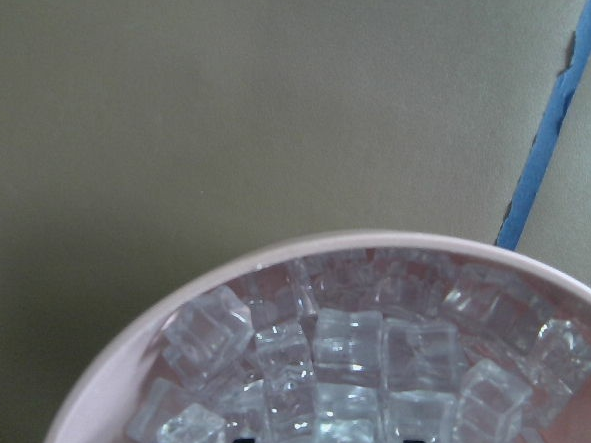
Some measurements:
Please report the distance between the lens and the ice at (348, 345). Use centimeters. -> 16.7cm
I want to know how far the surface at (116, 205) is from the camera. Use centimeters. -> 21.3cm
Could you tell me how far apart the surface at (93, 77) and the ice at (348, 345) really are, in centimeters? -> 15.6cm
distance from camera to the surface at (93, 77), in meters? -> 0.201m
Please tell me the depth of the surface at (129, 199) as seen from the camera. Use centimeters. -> 21.2cm
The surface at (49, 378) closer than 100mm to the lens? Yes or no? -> no
